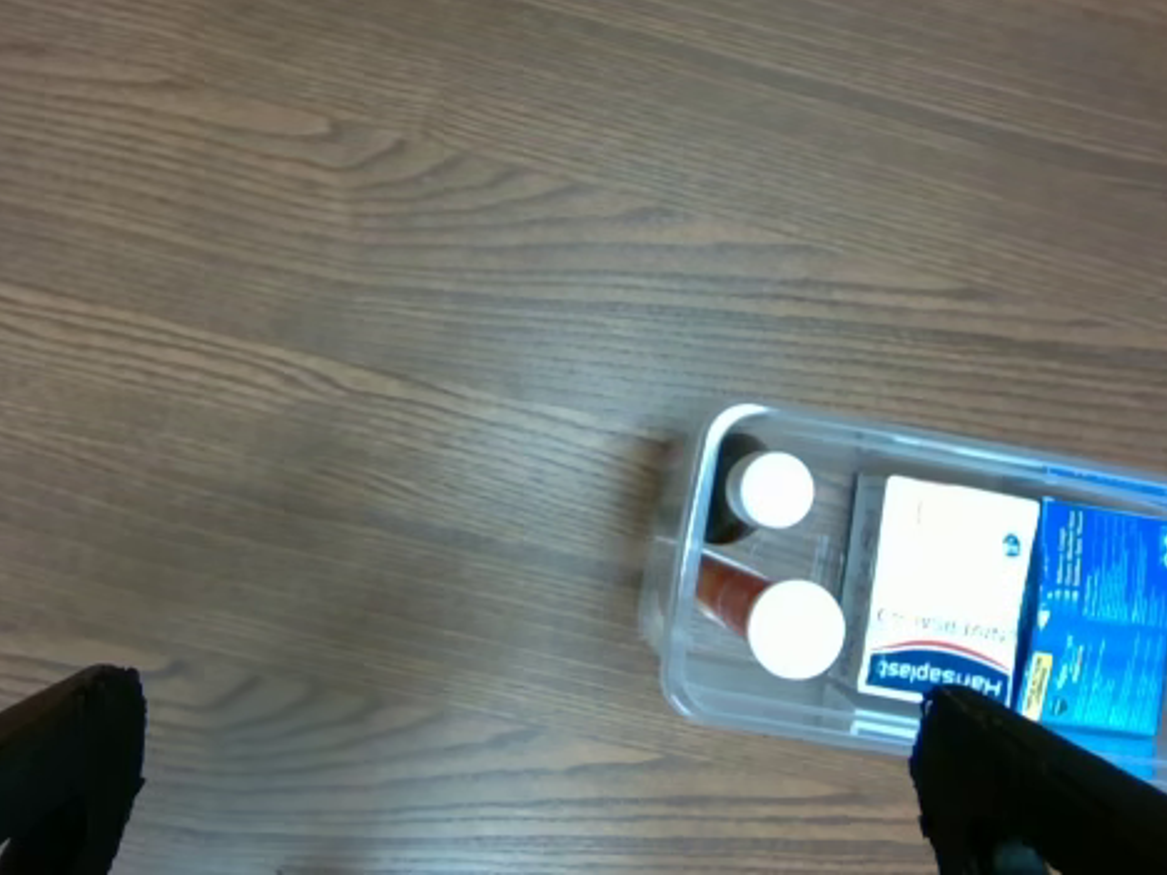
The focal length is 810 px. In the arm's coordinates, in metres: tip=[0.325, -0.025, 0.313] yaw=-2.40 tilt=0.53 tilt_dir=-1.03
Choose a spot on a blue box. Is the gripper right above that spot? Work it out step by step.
Blue box: pixel (1108, 562)
Spot straight below the gripper: (449, 535)
Error right in the image ≈ 0.329 m
Error up in the image ≈ -0.010 m
Image right, in the arm's axes = (cos(yaw), sin(yaw)) = (cos(-2.40), sin(-2.40)) = (-0.737, -0.675)
Image up, in the arm's axes = (-sin(yaw), cos(yaw)) = (0.675, -0.737)
Move = error right * image right + error up * image up = 0.329 * (-0.737, -0.675) + (-0.010) * (0.675, -0.737) = (-0.249, -0.215) m
Target = tip + move = (0.325, -0.025) + (-0.249, -0.215) = (0.076, -0.240) m
Distance to move = sqrt((-0.249)^2 + (-0.215)^2) = 0.329 m
Lined up (within 0.02 m)? 0.329 >= 0.02, so no
